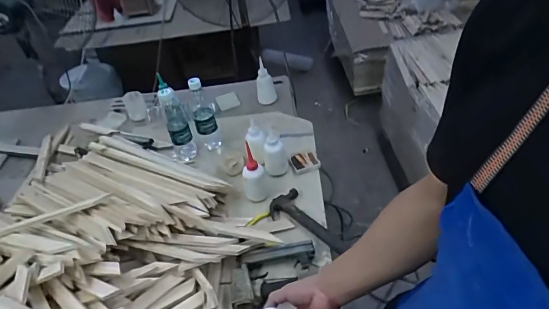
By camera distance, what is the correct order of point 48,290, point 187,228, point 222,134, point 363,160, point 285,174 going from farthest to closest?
point 363,160 > point 222,134 > point 285,174 > point 187,228 > point 48,290

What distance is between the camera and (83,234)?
2.697 ft

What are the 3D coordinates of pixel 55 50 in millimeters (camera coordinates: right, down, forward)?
(-1207, -572, 2123)

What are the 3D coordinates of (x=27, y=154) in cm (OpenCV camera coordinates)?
(-81.0, -0.1, 126.2)

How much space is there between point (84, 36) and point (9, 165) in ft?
4.18

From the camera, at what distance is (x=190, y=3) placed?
174.4cm

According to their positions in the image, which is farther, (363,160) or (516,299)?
(363,160)

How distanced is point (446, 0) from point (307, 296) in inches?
76.64

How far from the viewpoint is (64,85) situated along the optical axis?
2183 millimetres

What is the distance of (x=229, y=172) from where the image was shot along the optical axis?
1034 millimetres

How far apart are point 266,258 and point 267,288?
6.8 centimetres

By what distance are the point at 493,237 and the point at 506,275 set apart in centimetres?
2.5

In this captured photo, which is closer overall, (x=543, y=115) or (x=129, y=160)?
(x=543, y=115)

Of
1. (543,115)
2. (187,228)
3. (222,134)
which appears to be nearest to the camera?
(543,115)

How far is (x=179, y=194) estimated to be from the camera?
0.93m

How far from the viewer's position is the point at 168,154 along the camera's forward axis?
112.0 centimetres

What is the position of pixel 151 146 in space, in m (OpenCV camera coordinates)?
(-0.365, -0.024, 1.139)

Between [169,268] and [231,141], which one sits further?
[231,141]

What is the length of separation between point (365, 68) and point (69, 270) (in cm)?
176.5

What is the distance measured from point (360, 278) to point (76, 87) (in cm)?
237.3

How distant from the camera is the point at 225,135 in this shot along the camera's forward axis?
115.2 cm

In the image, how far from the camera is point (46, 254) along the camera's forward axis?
736 mm

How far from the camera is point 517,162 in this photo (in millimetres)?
253
